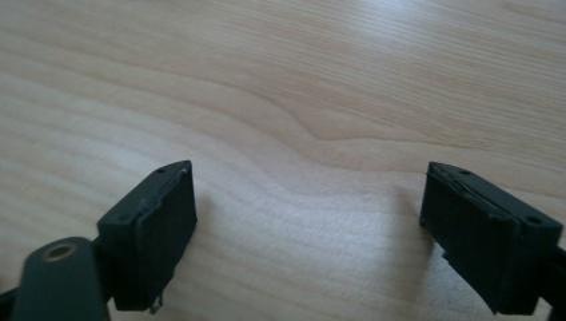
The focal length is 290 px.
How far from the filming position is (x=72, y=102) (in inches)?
4.85

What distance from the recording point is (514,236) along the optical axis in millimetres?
58

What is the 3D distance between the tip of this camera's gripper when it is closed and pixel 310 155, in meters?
0.009

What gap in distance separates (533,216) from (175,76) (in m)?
0.131

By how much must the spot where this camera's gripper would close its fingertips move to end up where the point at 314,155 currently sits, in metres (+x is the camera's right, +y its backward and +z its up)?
(0.004, -0.001, 0.008)

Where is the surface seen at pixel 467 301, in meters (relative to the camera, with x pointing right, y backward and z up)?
(0.060, -0.093, -0.046)

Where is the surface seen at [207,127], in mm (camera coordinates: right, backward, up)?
(-31, -118, 13)

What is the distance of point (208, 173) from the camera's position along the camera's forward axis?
0.362 ft

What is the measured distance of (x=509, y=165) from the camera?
0.371ft

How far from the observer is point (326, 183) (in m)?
0.109

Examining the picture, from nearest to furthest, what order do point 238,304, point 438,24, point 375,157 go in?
1. point 238,304
2. point 375,157
3. point 438,24

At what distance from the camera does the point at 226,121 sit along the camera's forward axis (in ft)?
0.393

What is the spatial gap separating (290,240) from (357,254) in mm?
23

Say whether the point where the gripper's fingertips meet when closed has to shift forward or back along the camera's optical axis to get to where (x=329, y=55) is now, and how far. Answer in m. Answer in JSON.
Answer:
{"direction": "forward", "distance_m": 0.023}

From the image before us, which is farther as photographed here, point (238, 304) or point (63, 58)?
point (63, 58)

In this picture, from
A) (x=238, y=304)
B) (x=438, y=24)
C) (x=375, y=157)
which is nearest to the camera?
(x=238, y=304)

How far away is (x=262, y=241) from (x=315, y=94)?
0.215 ft

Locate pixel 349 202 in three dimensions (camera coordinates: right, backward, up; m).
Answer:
(0.024, -0.106, -0.016)

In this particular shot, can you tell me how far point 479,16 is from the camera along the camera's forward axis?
147mm

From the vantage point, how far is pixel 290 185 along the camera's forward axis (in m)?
0.109

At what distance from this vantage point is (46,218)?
102 mm

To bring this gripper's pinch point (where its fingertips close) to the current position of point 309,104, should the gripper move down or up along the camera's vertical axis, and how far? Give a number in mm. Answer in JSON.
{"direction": "up", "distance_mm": 30}

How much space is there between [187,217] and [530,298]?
0.084 meters

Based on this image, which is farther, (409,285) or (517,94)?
(517,94)

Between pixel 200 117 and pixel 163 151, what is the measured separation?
21 millimetres

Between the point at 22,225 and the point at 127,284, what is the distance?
0.071 m
